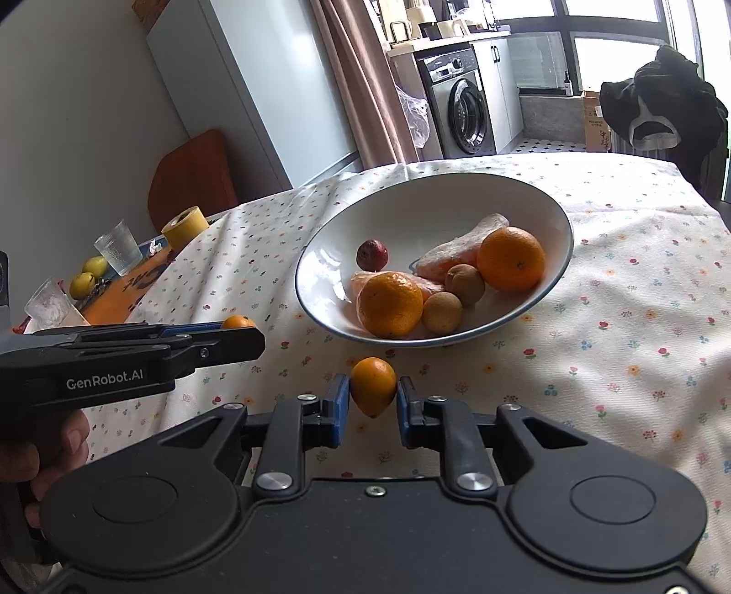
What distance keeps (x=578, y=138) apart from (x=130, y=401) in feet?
9.293

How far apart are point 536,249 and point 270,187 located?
3.333ft

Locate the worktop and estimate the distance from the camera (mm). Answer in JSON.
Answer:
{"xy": [640, 320], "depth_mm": 171}

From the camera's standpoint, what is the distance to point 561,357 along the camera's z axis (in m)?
0.176

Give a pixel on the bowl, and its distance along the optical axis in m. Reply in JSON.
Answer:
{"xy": [560, 215], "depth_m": 0.213}

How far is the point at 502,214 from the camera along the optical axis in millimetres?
267

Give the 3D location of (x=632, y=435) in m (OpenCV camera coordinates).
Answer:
(0.130, 0.068, 0.125)

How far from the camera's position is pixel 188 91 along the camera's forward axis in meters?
0.930

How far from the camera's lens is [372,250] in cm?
27.0

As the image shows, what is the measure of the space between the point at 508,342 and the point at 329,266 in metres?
0.156

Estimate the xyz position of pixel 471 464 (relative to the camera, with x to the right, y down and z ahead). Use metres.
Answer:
(0.020, 0.034, 0.062)

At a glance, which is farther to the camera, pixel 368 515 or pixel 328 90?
pixel 328 90

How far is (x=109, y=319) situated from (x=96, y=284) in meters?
0.289

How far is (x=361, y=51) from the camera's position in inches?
38.21

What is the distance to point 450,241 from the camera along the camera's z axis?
26.0 centimetres

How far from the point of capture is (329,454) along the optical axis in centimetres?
17.9

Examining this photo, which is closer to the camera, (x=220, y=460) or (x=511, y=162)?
(x=220, y=460)

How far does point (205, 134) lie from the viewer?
0.995 metres

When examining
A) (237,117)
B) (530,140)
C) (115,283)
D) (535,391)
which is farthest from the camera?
(530,140)
